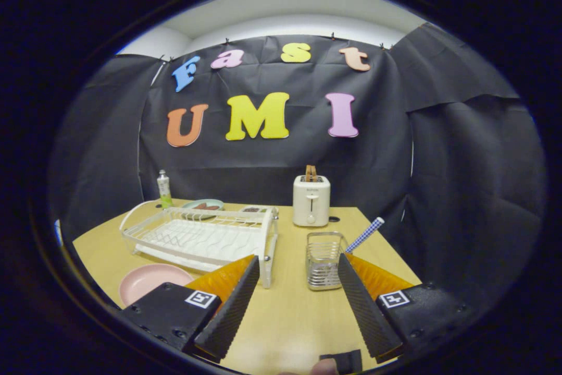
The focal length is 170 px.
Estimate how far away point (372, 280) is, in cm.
9.2
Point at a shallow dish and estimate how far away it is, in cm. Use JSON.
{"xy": [203, 205], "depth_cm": 68.4}
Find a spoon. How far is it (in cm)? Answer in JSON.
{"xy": [364, 234], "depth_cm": 22.3}
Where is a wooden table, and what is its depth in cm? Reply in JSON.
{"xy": [285, 313], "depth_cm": 19.5}
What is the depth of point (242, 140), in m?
0.79
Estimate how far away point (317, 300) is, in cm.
22.8
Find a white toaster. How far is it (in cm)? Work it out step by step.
Location: (311, 201)
Endpoints: (292, 200), (329, 201)
Span in pixels = √((329 - 292)² + (201 - 200)²) = 37 px
Actual span ≈ 11.3 cm
Depth = focal length · actual span / span in pixels = 170 · 11.3 / 37 = 51.9 cm
